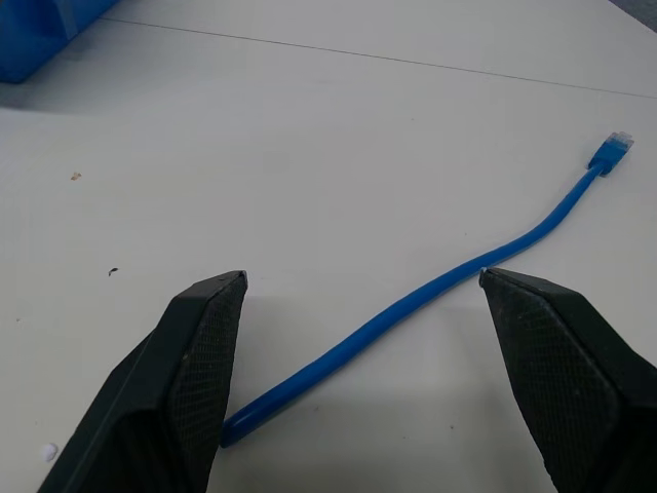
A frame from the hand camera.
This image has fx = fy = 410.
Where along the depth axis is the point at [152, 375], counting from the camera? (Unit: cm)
Maybe 6.1 cm.

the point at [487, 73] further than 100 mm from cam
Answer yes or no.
yes

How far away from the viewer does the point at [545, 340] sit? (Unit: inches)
Somewhere near 2.9 in.

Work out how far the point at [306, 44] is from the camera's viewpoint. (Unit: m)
Roughly 0.252 m from the viewpoint.

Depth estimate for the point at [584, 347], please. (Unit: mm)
That's 64 mm.

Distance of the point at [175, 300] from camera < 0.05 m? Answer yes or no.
no

